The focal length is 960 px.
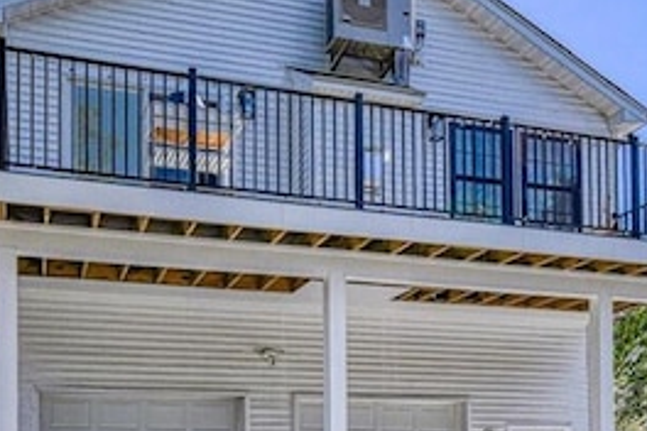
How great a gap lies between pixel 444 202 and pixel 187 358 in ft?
11.6

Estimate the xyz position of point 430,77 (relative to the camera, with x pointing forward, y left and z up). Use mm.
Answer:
(12196, -1348, 1723)

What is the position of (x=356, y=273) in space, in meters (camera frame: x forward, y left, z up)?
(9.31, -0.33, -0.56)

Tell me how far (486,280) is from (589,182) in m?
3.08

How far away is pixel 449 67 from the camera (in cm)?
1234

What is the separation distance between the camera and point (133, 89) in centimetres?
1054

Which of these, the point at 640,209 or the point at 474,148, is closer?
the point at 640,209

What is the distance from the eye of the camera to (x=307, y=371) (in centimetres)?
1149

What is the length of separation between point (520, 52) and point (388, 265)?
4.58 meters

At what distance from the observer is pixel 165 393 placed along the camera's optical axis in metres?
11.1

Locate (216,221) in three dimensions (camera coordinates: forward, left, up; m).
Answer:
(8.35, 0.90, -0.06)

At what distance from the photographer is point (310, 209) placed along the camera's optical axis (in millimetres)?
8621

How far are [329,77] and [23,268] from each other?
410cm

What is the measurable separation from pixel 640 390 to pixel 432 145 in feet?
69.5

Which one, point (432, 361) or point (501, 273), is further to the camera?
point (432, 361)

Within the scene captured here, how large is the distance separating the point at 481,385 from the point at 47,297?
5.34m

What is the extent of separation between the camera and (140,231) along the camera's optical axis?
857 cm

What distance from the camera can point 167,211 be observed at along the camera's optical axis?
8244 millimetres

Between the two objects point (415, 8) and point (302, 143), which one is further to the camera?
point (415, 8)

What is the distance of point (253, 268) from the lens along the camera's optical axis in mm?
9019

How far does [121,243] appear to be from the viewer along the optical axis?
8.68 metres
